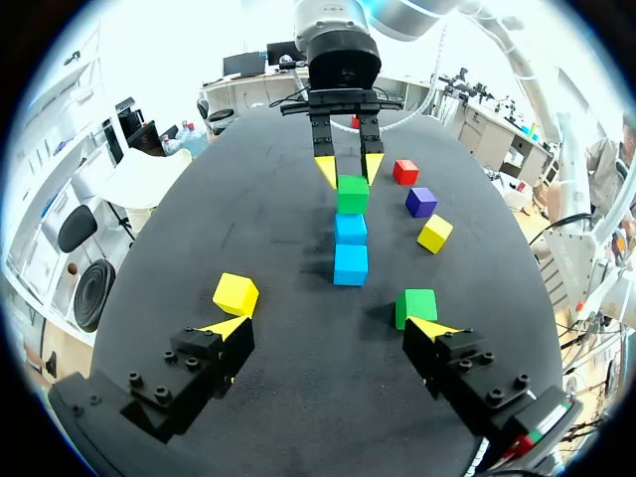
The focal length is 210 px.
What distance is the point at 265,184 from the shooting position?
31.3 cm

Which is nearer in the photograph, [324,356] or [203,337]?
[203,337]

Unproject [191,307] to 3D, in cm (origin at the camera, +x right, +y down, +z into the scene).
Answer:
(-14.8, 7.0, 18.6)

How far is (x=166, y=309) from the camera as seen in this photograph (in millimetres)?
179

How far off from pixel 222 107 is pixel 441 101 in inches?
118.84

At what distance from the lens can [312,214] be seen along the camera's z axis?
0.897ft

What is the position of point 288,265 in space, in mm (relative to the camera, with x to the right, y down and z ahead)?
(-42, 25, 225)

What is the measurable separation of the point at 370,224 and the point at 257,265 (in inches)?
5.80

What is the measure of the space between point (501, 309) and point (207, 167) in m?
0.545

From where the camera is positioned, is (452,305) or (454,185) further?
(454,185)

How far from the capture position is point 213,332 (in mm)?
72

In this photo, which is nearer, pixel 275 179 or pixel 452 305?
pixel 452 305

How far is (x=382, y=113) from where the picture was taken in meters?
0.569

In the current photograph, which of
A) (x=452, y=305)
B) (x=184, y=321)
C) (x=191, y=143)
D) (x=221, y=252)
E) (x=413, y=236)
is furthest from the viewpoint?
(x=191, y=143)

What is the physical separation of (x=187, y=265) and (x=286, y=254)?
0.130 m

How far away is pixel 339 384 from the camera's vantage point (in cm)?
15.1

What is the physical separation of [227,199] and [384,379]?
31.1 centimetres

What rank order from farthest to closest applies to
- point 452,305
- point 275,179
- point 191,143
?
point 191,143 > point 275,179 > point 452,305

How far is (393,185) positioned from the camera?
320 millimetres

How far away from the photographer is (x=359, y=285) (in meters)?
0.211

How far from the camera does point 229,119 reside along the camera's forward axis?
5.889 ft

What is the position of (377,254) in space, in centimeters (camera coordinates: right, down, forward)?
(5.7, 1.4, 23.6)

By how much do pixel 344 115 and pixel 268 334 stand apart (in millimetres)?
589
